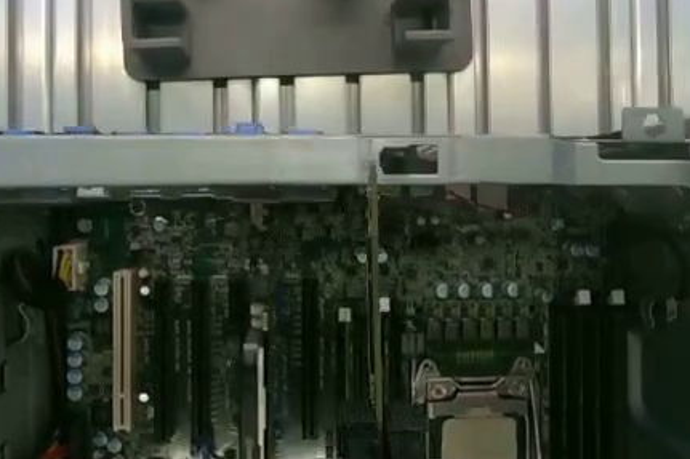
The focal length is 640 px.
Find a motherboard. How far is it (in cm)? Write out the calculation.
Position in the image: (223, 320)
Endpoints: (68, 365), (547, 318)
Apparent span = sqrt((547 - 68)^2 + (365 - 318)^2) = 481 px
Physical span ≈ 27.1 cm
Depth = focal length * physical span / apparent span = 640 * 27.1 / 481 = 36.1 cm
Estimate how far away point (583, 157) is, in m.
0.233
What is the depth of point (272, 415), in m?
0.357
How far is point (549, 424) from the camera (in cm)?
36.7
